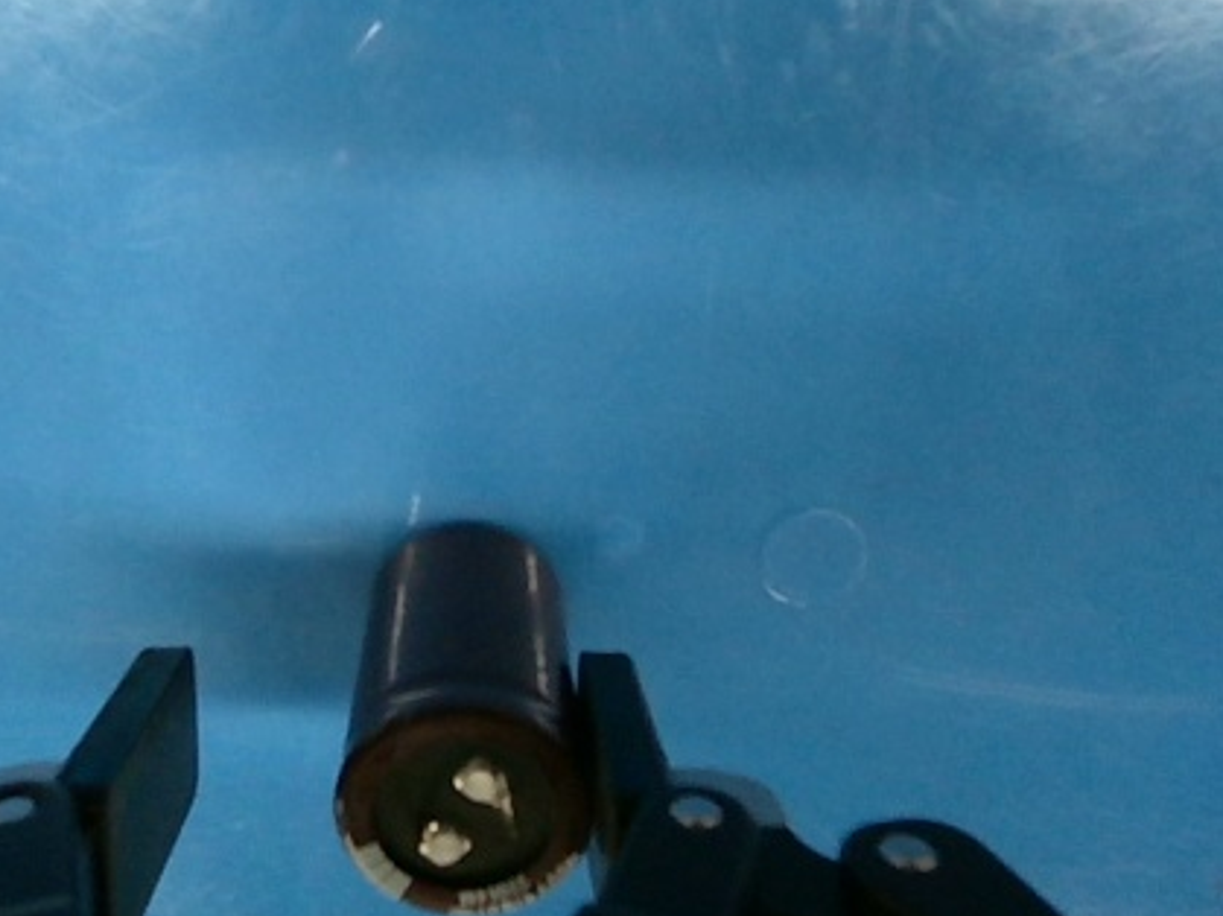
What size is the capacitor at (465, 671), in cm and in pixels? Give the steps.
Physical size ~ 5.3 cm
Edges: (465, 523), (465, 911)
Size in the image = 911 - 523 = 388 px
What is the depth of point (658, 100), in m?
0.152
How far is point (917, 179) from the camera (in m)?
0.155
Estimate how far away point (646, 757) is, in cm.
13.0
